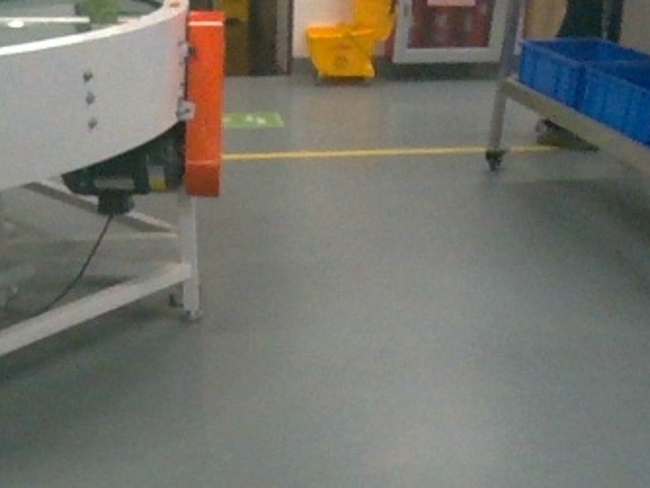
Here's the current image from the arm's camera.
Operator: distance camera the spot at pixel (x=143, y=30)
Robot: about 5.4 ft
Operator: The spot at pixel (x=643, y=161) is further than the spot at pixel (x=174, y=164) by how much?
Robot: about 2.1 ft
Operator: Camera-to-spot at pixel (x=110, y=79) range?
Robot: about 5.2 ft
Operator: From where the camera stands, is the spot at pixel (x=639, y=149) or the spot at pixel (x=143, y=26) closer?
Robot: the spot at pixel (x=143, y=26)
Operator: What depth would a depth sensor at the camera report for the spot at pixel (x=123, y=88)?
Robot: about 5.3 ft
Operator: Judging from the image, how far is the spot at pixel (x=143, y=26) from the spot at pixel (x=639, y=149)?
Robot: about 5.3 ft
